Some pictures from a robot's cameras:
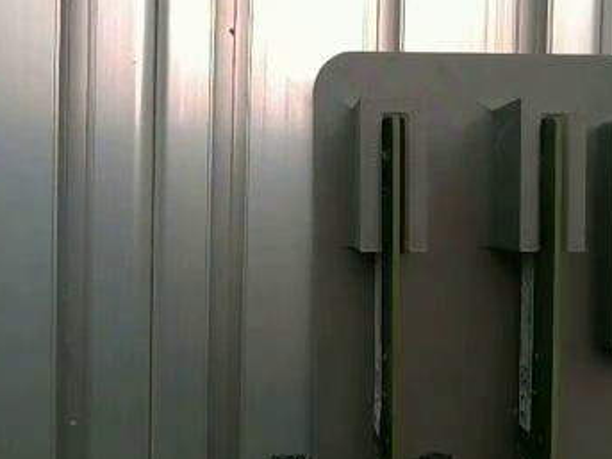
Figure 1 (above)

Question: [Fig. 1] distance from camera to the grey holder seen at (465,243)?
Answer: 17.9 cm.

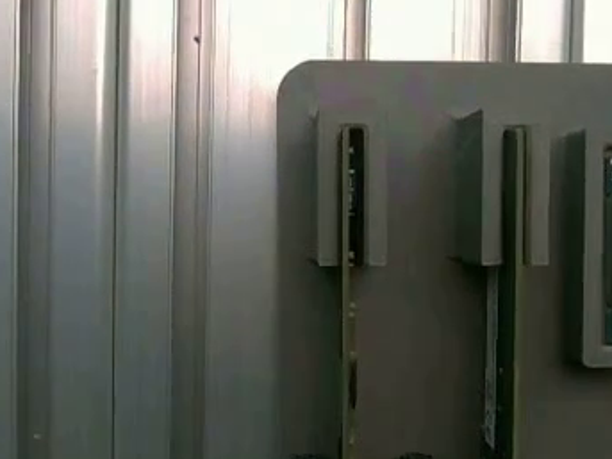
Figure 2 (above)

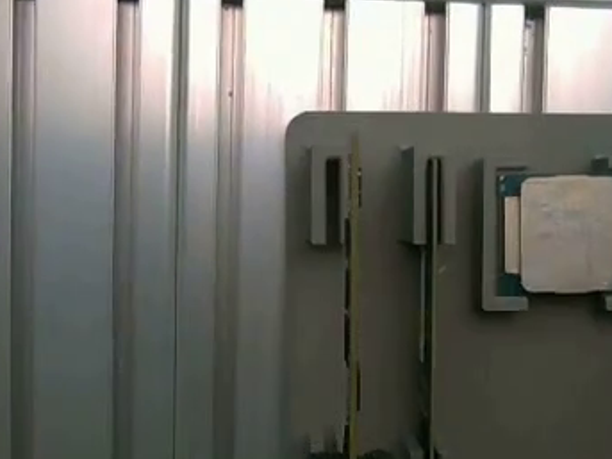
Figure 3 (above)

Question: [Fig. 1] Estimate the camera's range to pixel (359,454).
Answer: 18.1 cm.

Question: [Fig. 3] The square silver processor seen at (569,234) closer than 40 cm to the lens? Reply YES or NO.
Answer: YES.

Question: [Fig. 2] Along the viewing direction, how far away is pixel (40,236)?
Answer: 18.2 cm.

